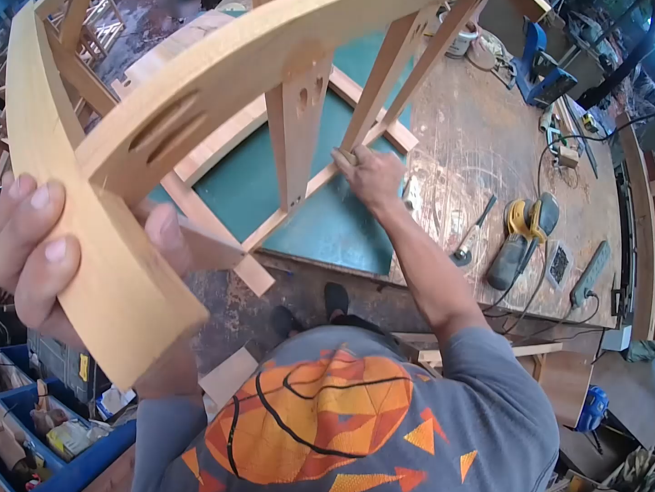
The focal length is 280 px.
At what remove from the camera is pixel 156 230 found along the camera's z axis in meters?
0.09

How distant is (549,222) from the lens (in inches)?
19.33

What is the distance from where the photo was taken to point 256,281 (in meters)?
0.48

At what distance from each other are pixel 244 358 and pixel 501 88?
1.46 metres

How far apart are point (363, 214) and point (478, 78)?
26.08 inches

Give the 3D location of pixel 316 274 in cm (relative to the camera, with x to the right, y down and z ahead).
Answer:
(-5.3, 13.3, 132.6)

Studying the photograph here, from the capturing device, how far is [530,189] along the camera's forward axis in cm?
65.1

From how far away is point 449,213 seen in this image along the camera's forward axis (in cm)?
60.7

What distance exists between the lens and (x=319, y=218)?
0.53 meters

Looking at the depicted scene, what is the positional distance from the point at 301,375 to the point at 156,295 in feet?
4.58

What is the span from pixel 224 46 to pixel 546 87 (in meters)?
1.01

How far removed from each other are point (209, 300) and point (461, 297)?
4.173 feet

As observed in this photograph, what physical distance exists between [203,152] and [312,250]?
264 mm

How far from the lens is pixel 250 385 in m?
0.31

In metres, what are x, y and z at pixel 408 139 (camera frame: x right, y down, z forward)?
(0.173, -0.226, 0.547)

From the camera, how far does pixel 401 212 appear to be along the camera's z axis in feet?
1.42

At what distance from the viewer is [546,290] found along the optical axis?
0.62 m

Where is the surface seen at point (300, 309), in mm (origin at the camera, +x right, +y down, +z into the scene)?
(-129, 303, 1319)
